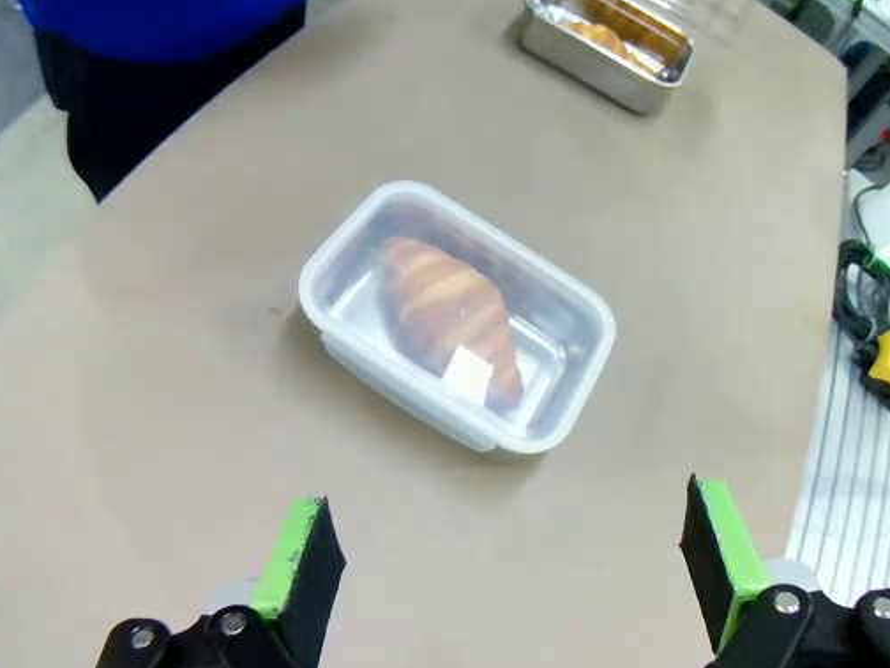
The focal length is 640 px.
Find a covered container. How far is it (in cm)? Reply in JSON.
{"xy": [458, 313], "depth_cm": 41.9}
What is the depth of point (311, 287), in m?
0.377
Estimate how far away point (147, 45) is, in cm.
45.0
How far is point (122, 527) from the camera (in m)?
0.327
